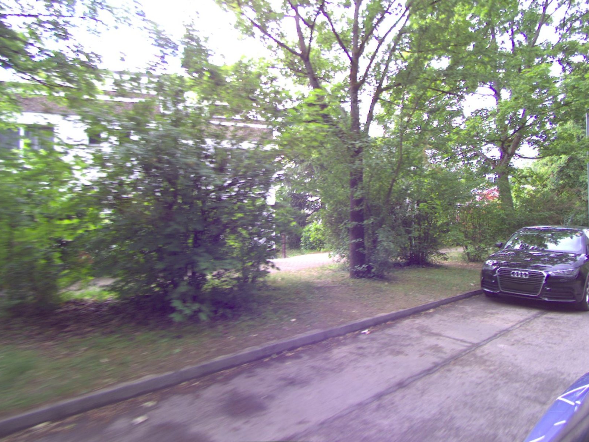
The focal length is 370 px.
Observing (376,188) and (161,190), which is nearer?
(161,190)

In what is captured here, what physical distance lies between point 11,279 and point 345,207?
6600mm

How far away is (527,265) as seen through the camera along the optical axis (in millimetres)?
6666

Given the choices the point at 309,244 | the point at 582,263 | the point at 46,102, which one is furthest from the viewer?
the point at 309,244

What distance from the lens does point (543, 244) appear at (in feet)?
27.8

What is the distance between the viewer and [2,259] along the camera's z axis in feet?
19.0

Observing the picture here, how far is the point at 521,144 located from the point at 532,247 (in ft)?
38.8

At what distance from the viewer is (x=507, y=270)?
6.84 meters

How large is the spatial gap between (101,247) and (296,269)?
19.8ft

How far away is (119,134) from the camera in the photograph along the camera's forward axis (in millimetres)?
4269

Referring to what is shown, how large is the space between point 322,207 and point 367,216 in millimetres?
2917

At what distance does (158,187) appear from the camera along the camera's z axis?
440 cm

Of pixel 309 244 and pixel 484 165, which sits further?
pixel 309 244

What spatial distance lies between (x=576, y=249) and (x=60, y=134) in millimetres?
9390

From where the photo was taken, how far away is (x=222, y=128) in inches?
214

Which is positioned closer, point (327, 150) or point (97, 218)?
point (97, 218)

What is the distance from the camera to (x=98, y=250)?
494cm

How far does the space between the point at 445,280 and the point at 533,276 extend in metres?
1.92

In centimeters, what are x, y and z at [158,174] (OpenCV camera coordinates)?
(-159, -52, 418)

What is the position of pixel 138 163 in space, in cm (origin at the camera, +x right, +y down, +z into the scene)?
(-211, -75, 483)

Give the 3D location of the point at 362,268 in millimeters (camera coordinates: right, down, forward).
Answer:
(1439, 969, 7897)

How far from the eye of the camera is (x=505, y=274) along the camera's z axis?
684 cm

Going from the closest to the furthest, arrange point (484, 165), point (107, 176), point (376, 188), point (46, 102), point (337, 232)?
point (46, 102) → point (107, 176) → point (376, 188) → point (337, 232) → point (484, 165)
